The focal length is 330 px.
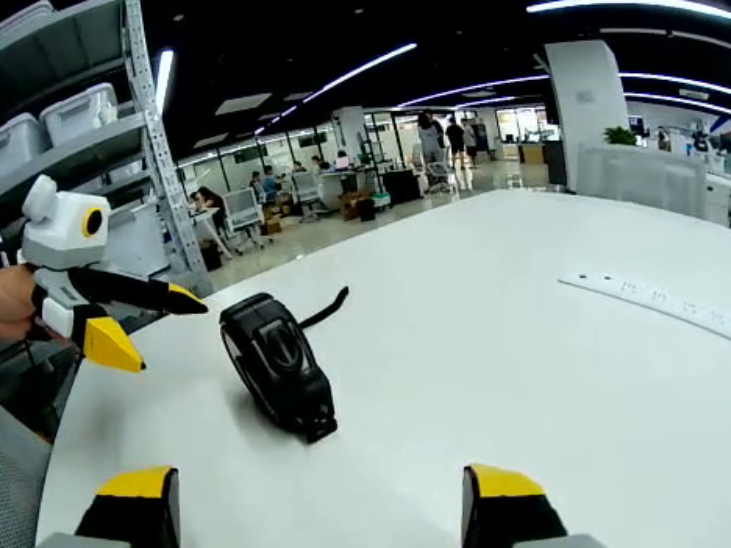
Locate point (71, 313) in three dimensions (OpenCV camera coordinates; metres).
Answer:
(-0.193, 0.019, 0.153)

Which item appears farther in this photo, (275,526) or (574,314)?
(574,314)

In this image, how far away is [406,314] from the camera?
34.1 cm

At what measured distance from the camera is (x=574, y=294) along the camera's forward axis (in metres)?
0.310

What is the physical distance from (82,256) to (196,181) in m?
5.942

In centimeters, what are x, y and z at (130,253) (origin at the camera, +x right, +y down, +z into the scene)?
(-80.1, -9.5, 93.1)

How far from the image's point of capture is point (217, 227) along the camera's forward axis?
13.528ft

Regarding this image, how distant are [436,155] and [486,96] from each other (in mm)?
1772

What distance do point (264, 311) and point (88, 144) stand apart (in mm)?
940

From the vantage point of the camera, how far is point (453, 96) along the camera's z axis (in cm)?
546.4

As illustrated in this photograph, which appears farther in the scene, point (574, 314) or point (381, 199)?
point (381, 199)

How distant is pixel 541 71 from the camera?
4.232 m

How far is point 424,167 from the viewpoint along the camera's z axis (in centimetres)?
532.6

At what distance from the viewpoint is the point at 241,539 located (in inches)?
4.94

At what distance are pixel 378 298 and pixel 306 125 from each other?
19.707ft

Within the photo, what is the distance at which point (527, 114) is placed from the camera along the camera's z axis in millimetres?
5085

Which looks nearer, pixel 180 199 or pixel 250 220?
pixel 180 199
